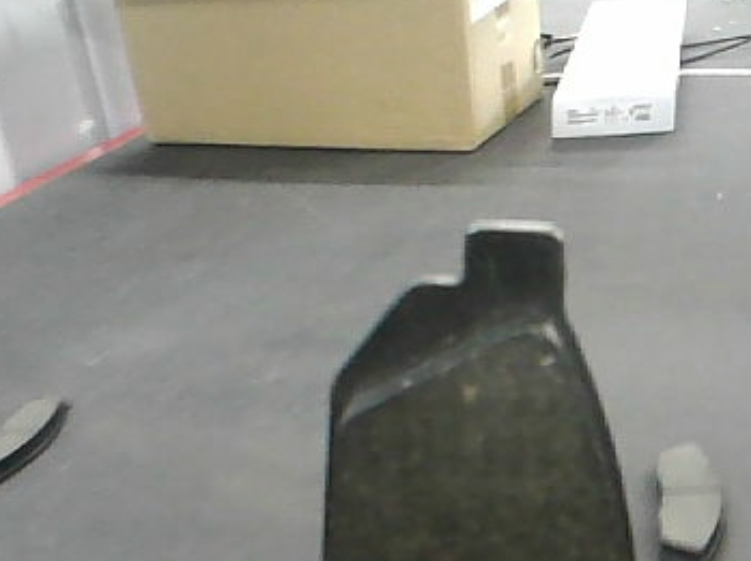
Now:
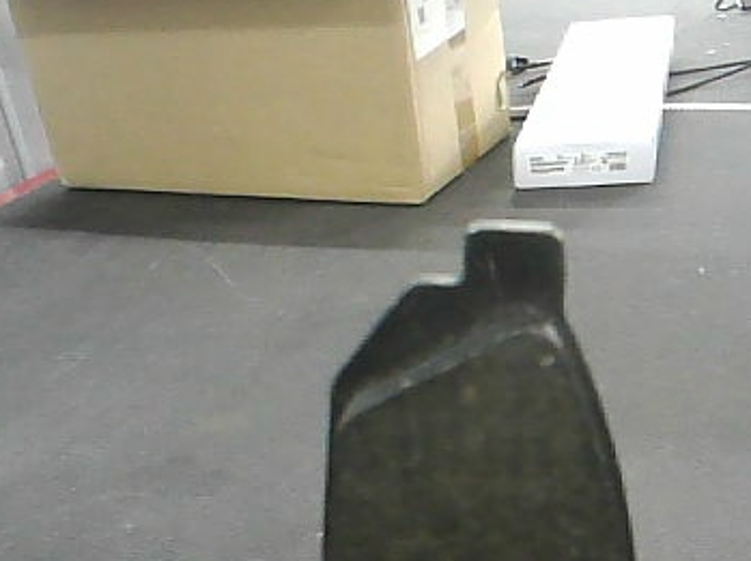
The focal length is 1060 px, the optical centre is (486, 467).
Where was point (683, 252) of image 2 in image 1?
[702, 183]
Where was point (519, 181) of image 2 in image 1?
[557, 132]
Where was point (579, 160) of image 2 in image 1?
[609, 111]
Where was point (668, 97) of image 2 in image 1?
[683, 64]
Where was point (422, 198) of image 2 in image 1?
[473, 146]
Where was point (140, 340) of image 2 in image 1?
[248, 254]
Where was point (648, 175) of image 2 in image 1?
[669, 125]
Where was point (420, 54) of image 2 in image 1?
[474, 19]
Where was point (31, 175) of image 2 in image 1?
[114, 134]
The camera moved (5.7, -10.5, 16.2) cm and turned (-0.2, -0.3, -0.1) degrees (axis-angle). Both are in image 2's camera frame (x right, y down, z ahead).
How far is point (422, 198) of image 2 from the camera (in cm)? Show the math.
In image 1: (473, 146)
Lens distortion: small
With the camera's turn undone = (473, 146) rotated by (0.2, 0.3, 0.1) degrees = (479, 142)
Disparity in x = 479 - 422 = 57 px
Pixels from centre = 479 - 486 = -7 px
Depth = (focal length * move right - pixels from centre * move ahead) / disparity = (1060 * 5.7 - (-7) * 16.2) / 57 = (6042 - (-113.4)) / 57 = 6155.4 / 57 = 108.0 cm
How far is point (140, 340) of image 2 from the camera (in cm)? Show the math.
In image 1: (248, 254)
Lens distortion: small
With the camera's turn undone = (248, 254) rotated by (0.2, 0.3, 0.1) degrees = (254, 250)
Disparity in x = 254 - 140 = 114 px
Pixels from centre = 254 - 486 = -232 px
Depth = (focal length * move right - pixels from centre * move ahead) / disparity = (1060 * 5.7 - (-232) * 16.2) / 114 = (6042 - (-3758.4)) / 114 = 9800.4 / 114 = 86.0 cm
